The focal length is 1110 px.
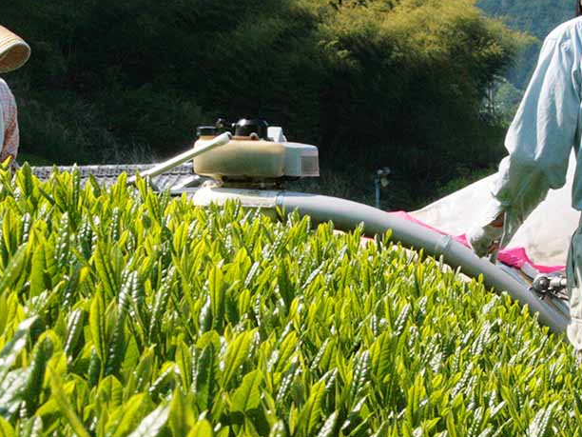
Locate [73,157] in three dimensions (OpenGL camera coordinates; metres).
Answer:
(-5.16, 1.44, -26.36)

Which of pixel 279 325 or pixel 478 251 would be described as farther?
pixel 478 251

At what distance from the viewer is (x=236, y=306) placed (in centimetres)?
197

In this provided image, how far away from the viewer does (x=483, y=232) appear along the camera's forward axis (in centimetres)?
429

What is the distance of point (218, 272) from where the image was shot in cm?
186

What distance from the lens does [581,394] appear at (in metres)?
2.70

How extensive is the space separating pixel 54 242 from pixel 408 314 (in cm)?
83

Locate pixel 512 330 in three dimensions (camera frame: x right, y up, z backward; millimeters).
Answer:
(591, -300, -2988)

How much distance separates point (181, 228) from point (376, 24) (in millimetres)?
32132

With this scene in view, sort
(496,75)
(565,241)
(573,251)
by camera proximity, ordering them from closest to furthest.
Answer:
1. (573,251)
2. (565,241)
3. (496,75)

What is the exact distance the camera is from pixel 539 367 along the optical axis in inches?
98.1

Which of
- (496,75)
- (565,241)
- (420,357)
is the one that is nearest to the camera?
(420,357)

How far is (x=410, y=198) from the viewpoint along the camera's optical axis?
34230 millimetres

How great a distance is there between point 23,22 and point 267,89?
694cm

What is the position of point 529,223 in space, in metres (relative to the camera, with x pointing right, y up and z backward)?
(1.47, -0.03, -6.90)

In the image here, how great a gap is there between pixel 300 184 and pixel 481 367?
26064 mm

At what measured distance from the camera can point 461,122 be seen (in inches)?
1449

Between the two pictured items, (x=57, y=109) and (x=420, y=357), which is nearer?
(x=420, y=357)

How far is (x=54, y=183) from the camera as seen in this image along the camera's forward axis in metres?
2.76

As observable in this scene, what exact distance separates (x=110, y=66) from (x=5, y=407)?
3042cm

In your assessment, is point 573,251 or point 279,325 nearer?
point 279,325

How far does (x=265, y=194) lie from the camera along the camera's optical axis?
4.49 meters

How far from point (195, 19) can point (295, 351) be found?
3020 centimetres
